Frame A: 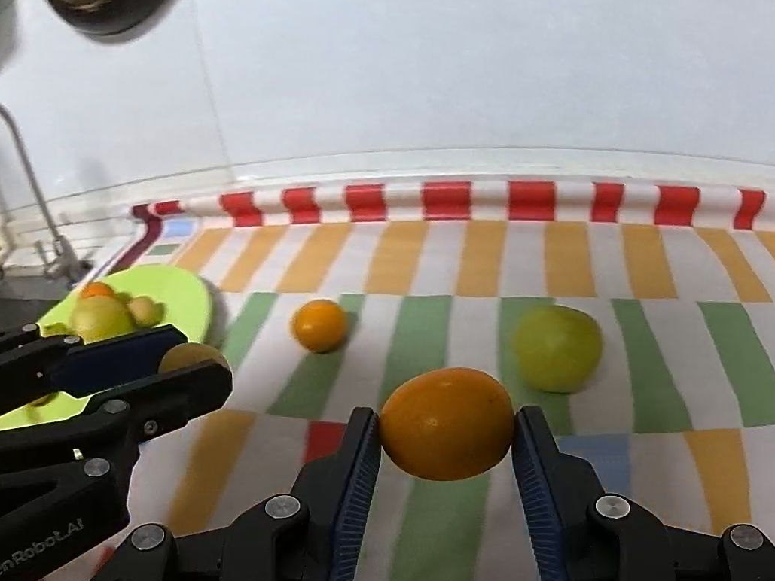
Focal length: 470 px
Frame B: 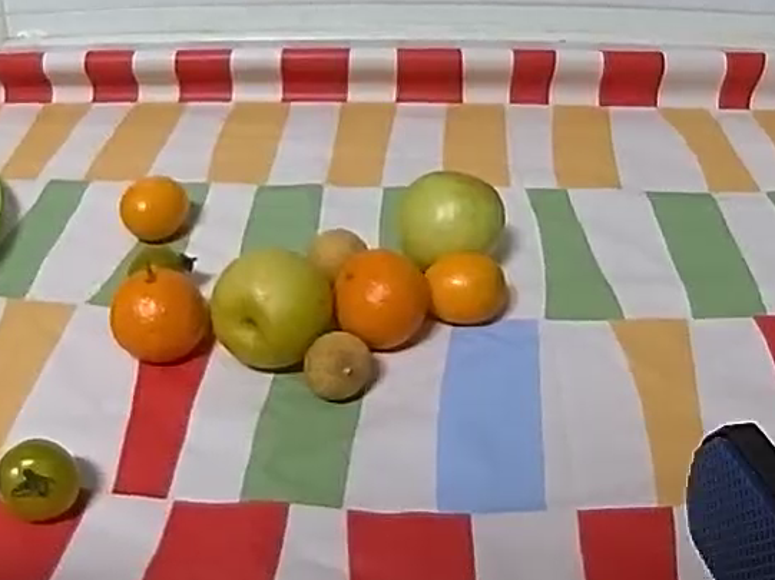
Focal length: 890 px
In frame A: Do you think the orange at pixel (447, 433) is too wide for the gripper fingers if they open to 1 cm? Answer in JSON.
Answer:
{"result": true}
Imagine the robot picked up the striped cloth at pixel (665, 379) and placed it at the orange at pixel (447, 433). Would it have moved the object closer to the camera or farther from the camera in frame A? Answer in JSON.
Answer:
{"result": "closer"}
